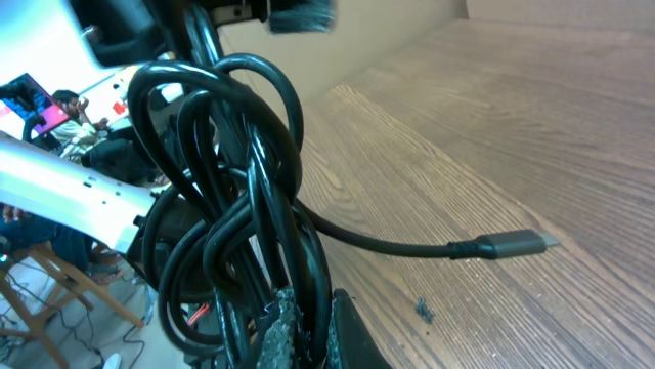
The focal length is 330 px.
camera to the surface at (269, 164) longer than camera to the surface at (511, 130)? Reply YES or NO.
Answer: NO
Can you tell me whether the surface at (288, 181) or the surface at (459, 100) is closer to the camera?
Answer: Of the surface at (288, 181) and the surface at (459, 100), the shallower in depth is the surface at (288, 181).
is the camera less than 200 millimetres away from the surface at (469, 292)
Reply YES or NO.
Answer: NO
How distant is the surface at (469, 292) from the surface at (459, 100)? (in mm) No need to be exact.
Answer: Straight-line distance, the surface at (459, 100) to the surface at (469, 292): 390 millimetres.
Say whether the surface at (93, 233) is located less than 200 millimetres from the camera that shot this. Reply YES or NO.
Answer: NO
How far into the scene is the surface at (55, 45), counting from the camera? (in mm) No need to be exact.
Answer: From the look of it, the surface at (55, 45) is 3077 millimetres from the camera.
